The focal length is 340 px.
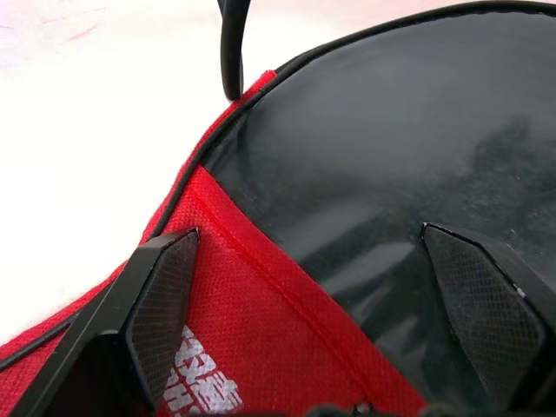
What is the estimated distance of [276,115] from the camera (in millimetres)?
125

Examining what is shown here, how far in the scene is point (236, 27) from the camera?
104 mm

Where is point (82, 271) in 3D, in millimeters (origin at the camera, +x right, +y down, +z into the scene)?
(-63, 21, 113)

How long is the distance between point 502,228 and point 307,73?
0.287 ft

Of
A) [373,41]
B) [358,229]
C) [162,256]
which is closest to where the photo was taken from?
[162,256]

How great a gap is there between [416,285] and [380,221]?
0.84 inches

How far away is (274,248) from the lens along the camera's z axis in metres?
0.10

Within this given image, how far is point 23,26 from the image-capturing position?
19.7cm

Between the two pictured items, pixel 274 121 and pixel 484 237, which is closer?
pixel 484 237

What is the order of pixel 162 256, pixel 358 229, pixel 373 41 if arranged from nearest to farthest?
1. pixel 162 256
2. pixel 358 229
3. pixel 373 41

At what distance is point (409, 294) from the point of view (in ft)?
0.31

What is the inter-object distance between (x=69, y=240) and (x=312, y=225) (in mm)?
84

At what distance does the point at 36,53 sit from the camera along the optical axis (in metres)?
0.18

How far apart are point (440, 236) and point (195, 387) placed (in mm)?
77

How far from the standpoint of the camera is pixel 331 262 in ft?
0.33

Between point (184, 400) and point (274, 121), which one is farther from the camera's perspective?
point (274, 121)

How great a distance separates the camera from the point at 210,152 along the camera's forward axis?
0.12 m

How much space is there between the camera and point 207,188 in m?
0.11

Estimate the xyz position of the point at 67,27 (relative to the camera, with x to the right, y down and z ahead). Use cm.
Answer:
(-12.0, -10.5, 19.6)

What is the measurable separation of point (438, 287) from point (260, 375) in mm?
55

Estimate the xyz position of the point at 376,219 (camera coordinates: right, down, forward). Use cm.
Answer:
(3.2, 0.3, 10.6)
